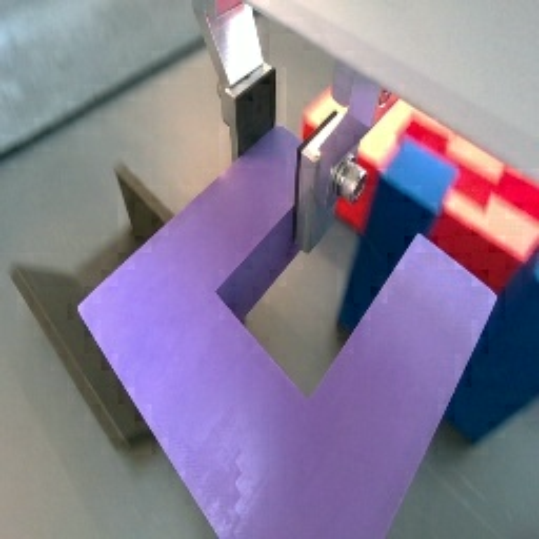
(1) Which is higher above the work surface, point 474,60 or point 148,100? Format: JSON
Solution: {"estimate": "point 474,60"}
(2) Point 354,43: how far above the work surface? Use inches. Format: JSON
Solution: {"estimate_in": 6.5}
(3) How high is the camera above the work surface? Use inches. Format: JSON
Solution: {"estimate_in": 7.8}
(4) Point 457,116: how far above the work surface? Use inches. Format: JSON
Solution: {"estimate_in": 6.4}
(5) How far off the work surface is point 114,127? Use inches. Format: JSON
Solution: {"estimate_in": 0.0}
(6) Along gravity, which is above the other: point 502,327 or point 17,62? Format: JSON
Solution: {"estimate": "point 502,327"}
